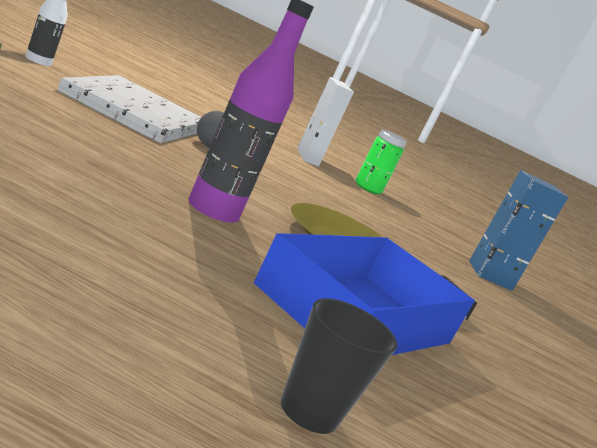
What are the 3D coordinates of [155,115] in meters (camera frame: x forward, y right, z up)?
(1.206, -0.244, 0.185)

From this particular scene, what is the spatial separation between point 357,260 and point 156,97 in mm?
587

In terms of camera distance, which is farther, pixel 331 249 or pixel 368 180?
pixel 368 180

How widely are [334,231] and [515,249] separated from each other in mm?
345

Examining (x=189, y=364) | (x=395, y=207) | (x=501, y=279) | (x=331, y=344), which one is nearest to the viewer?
(x=331, y=344)

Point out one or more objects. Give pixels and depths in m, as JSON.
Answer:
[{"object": "jar", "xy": [380, 162], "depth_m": 1.455}, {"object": "bottle", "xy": [250, 123], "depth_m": 0.905}, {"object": "box", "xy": [132, 106], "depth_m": 1.194}, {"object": "cup", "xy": [334, 364], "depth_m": 0.564}]

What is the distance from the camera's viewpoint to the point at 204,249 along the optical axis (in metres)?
0.842

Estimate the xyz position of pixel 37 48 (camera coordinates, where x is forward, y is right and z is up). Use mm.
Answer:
(1266, -467, 313)

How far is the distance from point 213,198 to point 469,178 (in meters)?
1.481

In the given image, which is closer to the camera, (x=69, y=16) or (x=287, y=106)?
(x=287, y=106)

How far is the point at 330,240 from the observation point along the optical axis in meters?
0.874

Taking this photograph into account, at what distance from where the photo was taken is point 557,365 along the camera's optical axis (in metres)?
1.007

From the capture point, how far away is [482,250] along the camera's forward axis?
128.1 cm

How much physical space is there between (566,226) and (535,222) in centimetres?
109.1

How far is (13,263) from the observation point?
2.068 feet

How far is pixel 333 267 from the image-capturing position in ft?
3.000

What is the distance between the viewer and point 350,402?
0.587 metres

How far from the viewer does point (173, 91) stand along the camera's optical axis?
5.082 ft
